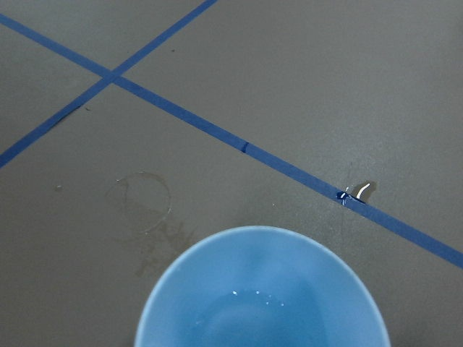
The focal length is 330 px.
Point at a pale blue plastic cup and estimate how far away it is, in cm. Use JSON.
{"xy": [251, 285], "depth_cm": 15.5}
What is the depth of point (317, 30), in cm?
32.4
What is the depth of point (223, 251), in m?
0.125
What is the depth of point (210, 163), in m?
0.236
